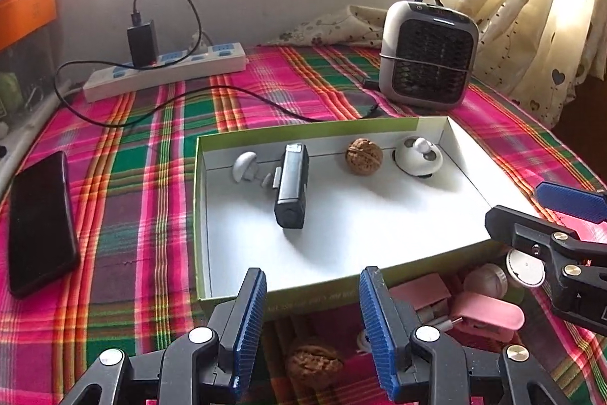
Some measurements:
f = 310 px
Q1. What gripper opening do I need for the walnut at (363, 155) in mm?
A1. 32 mm

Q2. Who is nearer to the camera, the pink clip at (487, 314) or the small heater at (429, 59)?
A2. the pink clip

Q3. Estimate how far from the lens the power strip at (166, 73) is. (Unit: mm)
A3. 378 mm

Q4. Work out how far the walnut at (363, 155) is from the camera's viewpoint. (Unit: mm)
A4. 243 mm

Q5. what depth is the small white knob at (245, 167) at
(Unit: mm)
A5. 227 mm

